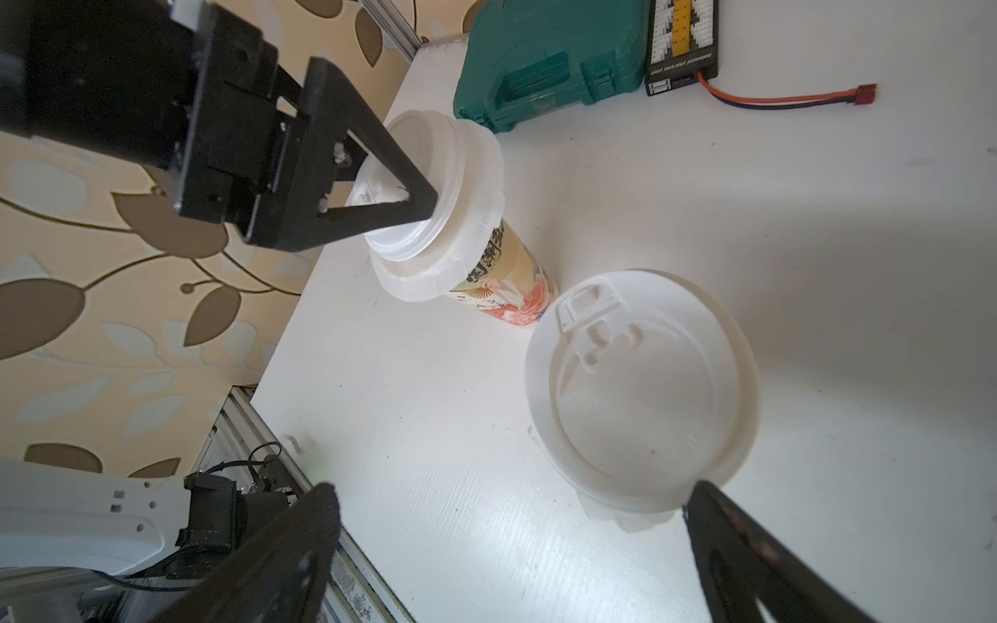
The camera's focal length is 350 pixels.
(1) need width of the lid at (642,379)
1. 0.158 m
2. 0.081 m
3. 0.022 m
4. 0.042 m
Solution: 2
(2) Which one is more distant from the lens: the lid at (642,379) or the black connector board?
1. the black connector board
2. the lid
Solution: 1
(3) Looking at this photo, what's the depth of the green tool case?
1. 0.203 m
2. 1.690 m
3. 0.833 m
4. 0.411 m
Solution: 4
